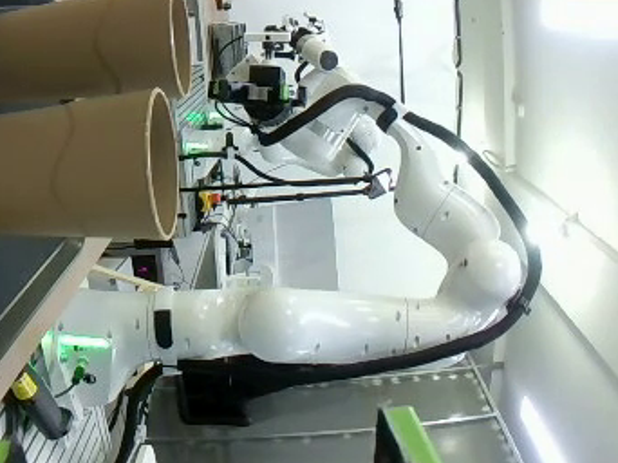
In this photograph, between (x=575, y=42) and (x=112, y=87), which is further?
(x=575, y=42)

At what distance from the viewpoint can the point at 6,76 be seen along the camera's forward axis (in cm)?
41.4

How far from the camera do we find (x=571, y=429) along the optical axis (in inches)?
124.82

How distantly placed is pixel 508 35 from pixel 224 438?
3081 mm

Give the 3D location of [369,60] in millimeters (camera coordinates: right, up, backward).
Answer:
(402, 1074, -4060)

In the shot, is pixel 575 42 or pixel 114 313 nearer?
pixel 114 313

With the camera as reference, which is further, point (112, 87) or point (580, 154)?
point (580, 154)

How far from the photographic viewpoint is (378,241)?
3.85 metres

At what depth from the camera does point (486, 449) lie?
11.635ft

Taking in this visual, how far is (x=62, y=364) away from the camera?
87.6cm

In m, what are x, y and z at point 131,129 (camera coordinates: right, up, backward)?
(-0.090, 0.052, -0.321)

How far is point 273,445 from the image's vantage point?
11.450 ft

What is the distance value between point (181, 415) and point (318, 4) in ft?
8.38

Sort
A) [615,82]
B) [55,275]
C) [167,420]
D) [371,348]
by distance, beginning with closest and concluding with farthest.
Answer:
[55,275], [371,348], [615,82], [167,420]

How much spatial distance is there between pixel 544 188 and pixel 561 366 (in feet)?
3.31

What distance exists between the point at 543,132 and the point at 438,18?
1030 mm

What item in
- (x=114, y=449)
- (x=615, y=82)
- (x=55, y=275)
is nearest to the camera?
(x=55, y=275)

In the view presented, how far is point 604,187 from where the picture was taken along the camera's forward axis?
9.744 ft

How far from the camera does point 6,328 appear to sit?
45.6 cm

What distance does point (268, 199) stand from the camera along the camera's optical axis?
257.3 centimetres

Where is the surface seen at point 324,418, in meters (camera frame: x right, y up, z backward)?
(0.108, -1.081, -3.704)

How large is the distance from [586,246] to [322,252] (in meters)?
1.49

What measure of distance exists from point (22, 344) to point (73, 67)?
0.760 feet
